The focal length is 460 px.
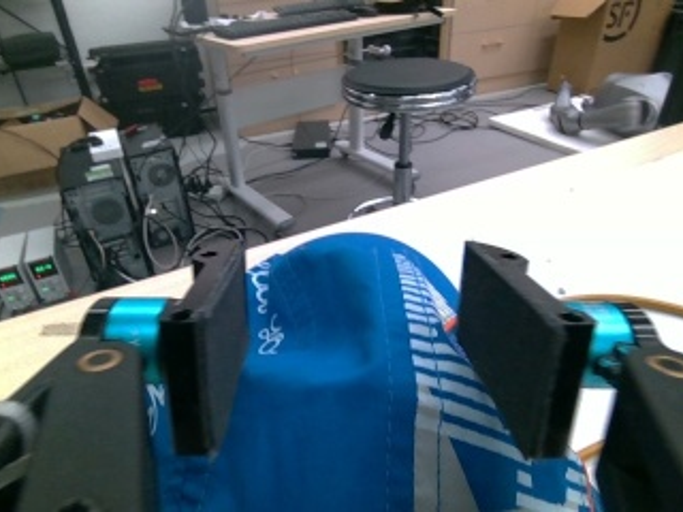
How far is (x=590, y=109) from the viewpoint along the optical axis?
7.478 ft

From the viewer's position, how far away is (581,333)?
0.230 ft

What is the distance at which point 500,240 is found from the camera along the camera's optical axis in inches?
13.56

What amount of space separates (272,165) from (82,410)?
84.77 inches

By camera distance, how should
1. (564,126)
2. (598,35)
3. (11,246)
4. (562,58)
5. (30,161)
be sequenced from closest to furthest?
(11,246)
(30,161)
(564,126)
(598,35)
(562,58)

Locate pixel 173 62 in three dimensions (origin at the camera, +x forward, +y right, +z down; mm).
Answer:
(2337, -869, -1001)

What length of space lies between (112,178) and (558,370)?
1.336m

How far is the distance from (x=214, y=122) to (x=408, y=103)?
5.952 ft

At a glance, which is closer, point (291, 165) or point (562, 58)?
point (291, 165)

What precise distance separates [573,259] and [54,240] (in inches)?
57.60

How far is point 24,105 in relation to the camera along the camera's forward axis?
2386 mm

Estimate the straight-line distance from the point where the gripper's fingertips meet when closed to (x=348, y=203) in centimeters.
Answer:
167.9

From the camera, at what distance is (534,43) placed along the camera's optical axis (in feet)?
9.531

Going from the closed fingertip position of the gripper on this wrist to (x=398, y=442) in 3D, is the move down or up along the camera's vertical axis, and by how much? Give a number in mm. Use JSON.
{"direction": "down", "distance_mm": 22}

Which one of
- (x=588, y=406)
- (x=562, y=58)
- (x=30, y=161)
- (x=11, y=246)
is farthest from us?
(x=562, y=58)

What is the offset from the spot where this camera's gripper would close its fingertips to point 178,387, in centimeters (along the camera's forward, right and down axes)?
(-4.3, -2.7, 1.3)

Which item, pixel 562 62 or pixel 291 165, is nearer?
pixel 291 165

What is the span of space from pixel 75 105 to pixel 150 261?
1283mm

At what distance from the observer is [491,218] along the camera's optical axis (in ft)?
1.226

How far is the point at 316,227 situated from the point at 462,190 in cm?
122.9

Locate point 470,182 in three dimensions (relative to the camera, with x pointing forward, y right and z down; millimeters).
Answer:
(1891, 512, -294)

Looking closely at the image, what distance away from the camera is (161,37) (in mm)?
2567

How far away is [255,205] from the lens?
5.408ft

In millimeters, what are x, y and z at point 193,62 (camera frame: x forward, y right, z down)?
(2370, -778, -1012)

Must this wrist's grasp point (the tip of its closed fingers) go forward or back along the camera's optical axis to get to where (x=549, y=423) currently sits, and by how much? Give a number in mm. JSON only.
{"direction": "back", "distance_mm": 41}

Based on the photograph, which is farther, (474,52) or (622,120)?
(474,52)

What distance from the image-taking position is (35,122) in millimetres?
1956
